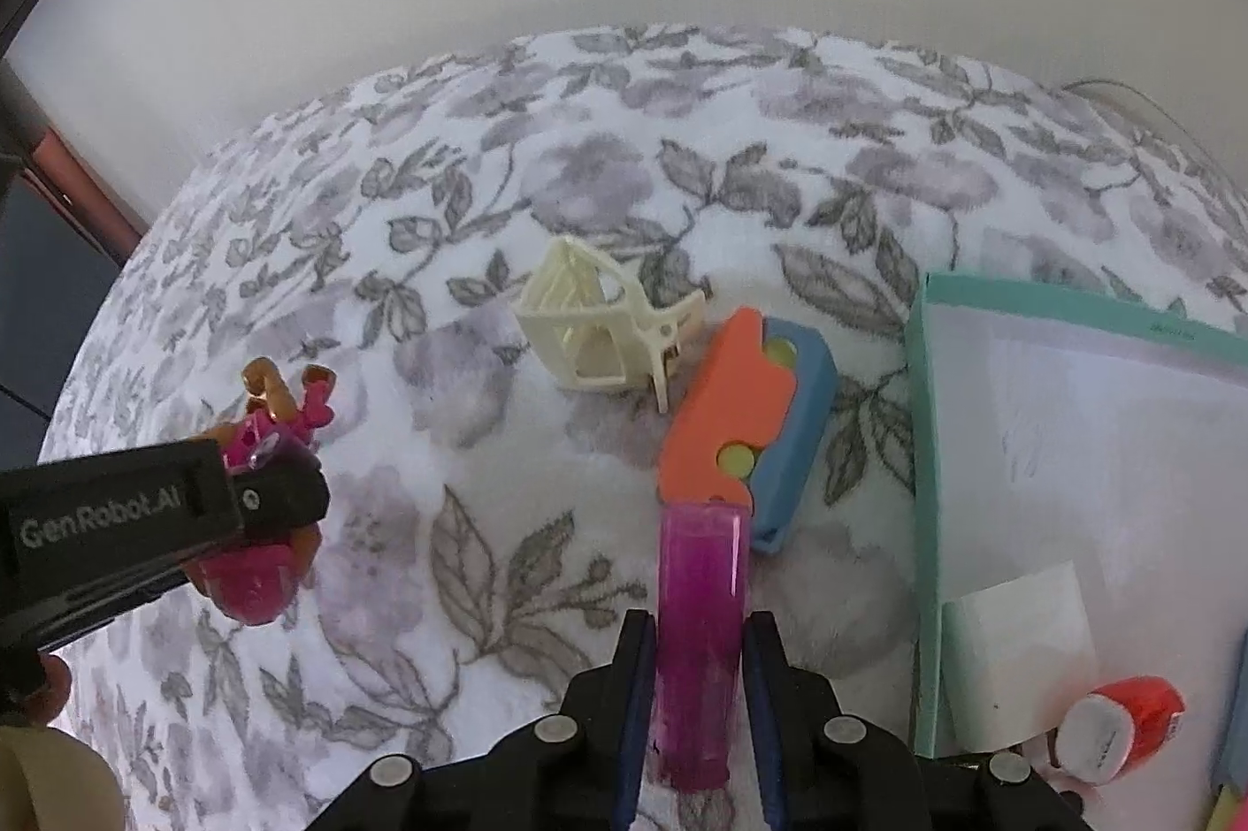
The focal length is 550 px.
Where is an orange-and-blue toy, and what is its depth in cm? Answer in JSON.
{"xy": [744, 437], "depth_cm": 15.3}
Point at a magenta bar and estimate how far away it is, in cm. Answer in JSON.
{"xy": [705, 540], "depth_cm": 11.3}
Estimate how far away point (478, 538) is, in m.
0.17
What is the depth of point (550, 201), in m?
0.23
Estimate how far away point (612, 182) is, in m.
0.22
